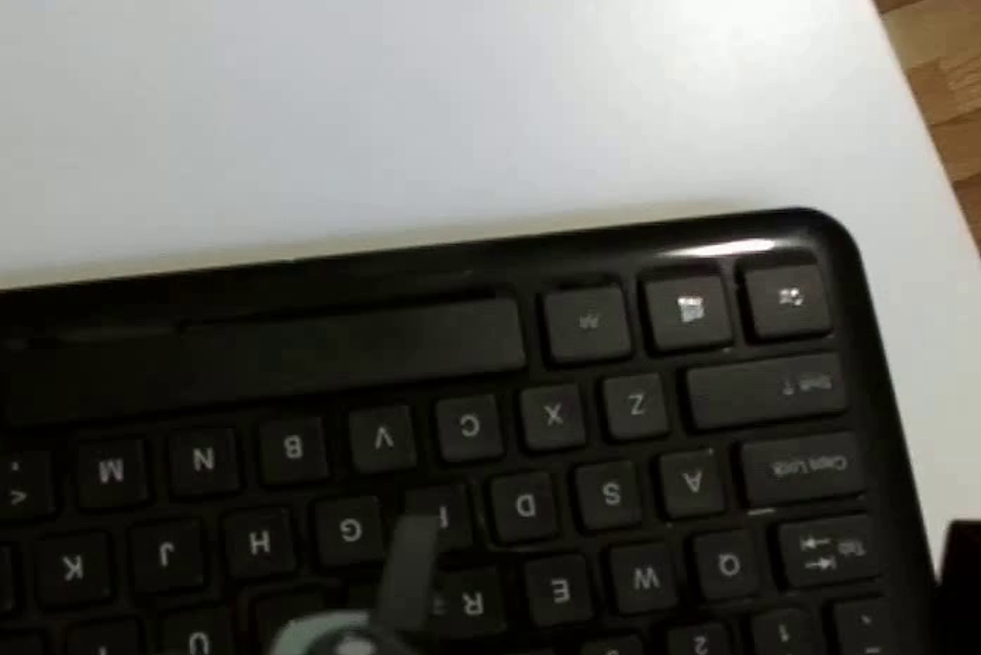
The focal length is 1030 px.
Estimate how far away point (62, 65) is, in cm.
24.3
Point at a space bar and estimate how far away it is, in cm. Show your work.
Pixel: (224, 364)
Opposite edges: (256, 322), (265, 399)
Apparent size = √((265 − 256)² + (399 − 322)²) = 78 px
True size ≈ 1.7 cm
Depth = focal length × true size ÷ apparent size = 1030 × 1.7 ÷ 78 = 22.4 cm
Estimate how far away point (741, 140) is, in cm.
25.9
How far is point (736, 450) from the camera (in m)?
0.23
